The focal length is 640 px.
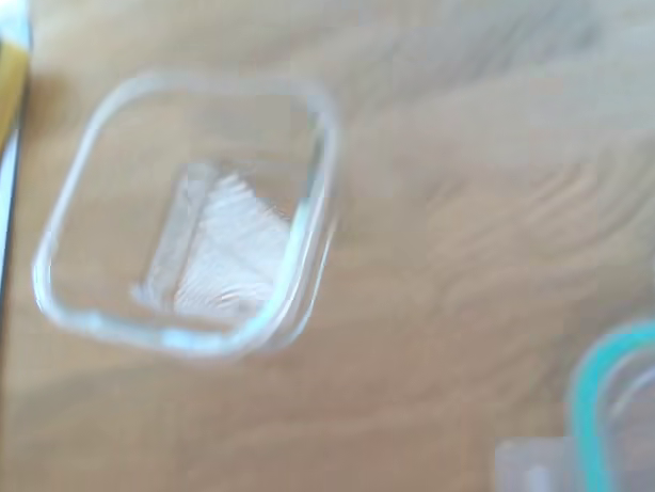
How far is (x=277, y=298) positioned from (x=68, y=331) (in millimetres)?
118

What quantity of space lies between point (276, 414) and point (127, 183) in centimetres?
16.1

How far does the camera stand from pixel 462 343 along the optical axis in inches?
10.27

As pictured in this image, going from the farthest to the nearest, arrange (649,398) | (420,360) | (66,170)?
(66,170), (420,360), (649,398)

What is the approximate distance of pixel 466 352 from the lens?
0.259m

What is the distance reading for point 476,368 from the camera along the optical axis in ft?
0.837

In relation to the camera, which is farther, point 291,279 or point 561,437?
point 291,279

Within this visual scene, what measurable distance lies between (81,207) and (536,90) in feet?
0.814

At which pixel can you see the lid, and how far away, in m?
(612, 409), 0.233 m

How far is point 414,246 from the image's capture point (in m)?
0.283

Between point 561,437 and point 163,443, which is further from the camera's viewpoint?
point 163,443

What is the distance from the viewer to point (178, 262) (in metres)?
0.325

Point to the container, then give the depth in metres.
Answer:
(186, 211), 0.336 metres

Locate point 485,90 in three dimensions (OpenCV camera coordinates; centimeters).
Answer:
(7.4, -7.3, 30.1)

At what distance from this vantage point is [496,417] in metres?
0.246

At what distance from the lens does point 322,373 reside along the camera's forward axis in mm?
277

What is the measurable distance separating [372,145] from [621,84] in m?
0.112

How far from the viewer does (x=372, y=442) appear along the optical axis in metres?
0.259

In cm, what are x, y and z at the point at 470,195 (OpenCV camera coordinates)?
(6.4, -2.2, 28.3)
